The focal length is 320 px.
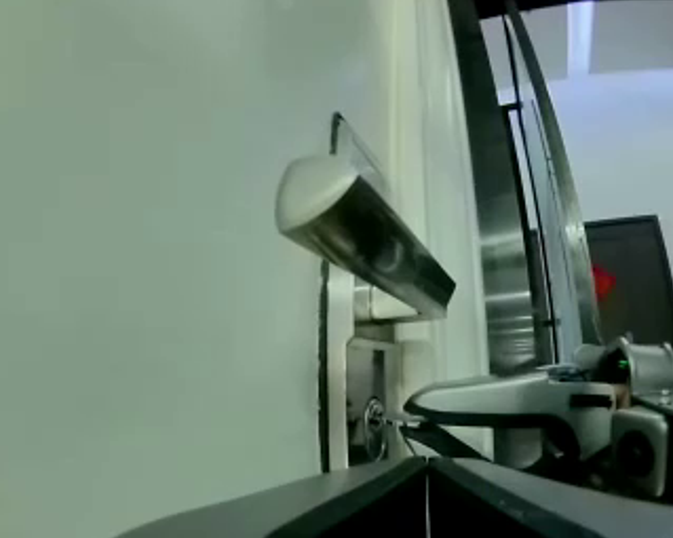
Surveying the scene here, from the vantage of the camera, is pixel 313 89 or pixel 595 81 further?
pixel 595 81

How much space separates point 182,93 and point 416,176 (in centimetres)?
20.1

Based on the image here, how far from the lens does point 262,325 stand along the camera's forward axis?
14.3 centimetres

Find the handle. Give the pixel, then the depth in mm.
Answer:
[374,241], 89 mm

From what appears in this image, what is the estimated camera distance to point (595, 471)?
97mm

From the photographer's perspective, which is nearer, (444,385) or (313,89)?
(444,385)

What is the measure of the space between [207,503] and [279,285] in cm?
9.7

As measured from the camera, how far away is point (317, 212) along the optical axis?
0.249ft

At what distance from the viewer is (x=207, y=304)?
0.123 m

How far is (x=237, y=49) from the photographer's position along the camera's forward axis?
0.486 ft

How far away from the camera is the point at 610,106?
1.939 metres

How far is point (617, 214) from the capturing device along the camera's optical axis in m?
1.749

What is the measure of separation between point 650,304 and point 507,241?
196.8 centimetres

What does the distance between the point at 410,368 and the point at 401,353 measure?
0.013 m

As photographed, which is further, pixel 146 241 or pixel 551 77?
pixel 551 77

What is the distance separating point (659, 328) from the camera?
1.439 meters

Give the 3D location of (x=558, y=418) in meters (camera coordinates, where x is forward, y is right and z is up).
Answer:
(0.119, 0.106, -0.073)

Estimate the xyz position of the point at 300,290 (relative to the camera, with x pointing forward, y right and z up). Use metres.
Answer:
(0.168, -0.019, -0.011)

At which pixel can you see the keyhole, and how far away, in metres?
(374, 423), 0.176 metres
